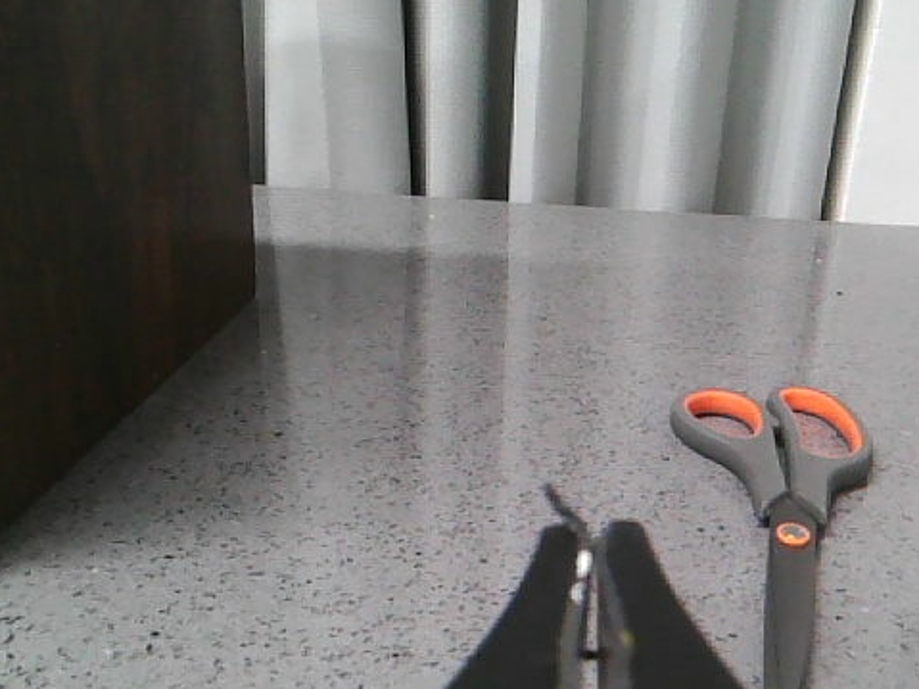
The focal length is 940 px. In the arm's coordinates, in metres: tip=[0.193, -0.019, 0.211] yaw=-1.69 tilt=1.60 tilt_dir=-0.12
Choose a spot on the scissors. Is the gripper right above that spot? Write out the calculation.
Scissors: pixel (722, 425)
Where the gripper would land: below the picture
Offset right in the picture ≈ 0.054 m
Offset up in the picture ≈ 0.254 m
Picture right, in the arm's axes = (cos(yaw), sin(yaw)) = (cos(-1.69), sin(-1.69)) = (-0.119, -0.993)
Picture up, in the arm's axes = (-sin(yaw), cos(yaw)) = (0.993, -0.119)
Move = offset right × picture right + offset up × picture up = 0.054 × (-0.119, -0.993) + 0.254 × (0.993, -0.119) = (0.246, -0.084) m
Goal = tip + move = (0.193, -0.019) + (0.246, -0.084) = (0.439, -0.103) m
Length of the move = √(0.246² + (-0.084)²) = 0.260 m
Lined up (within 0.02 m)? 0.260 ≥ 0.02, so no
